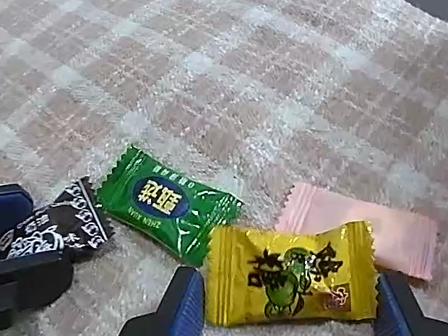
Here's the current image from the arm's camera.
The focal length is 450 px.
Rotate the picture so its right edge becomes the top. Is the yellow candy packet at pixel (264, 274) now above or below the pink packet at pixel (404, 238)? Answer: below
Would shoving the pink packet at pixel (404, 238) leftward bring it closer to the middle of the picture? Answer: yes
